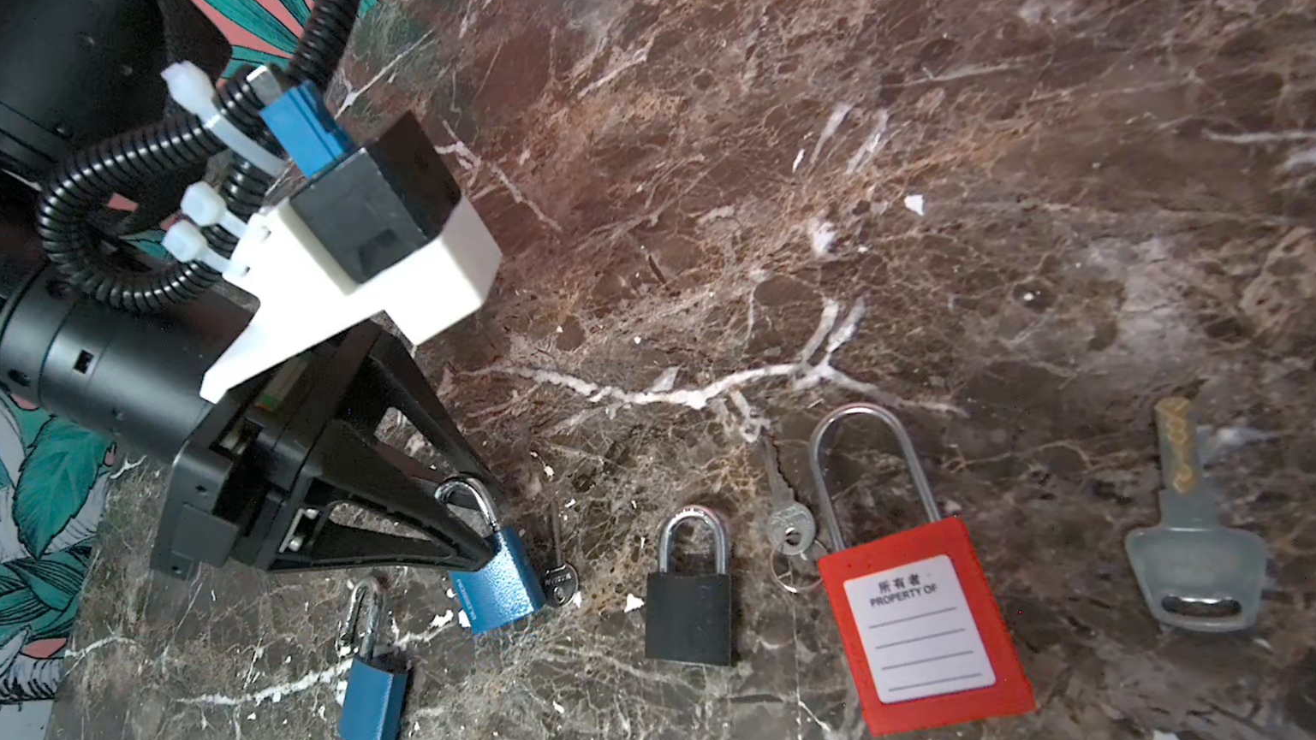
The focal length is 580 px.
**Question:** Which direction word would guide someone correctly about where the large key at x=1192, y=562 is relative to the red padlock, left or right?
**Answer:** right

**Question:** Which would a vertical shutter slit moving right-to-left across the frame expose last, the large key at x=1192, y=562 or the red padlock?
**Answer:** the red padlock

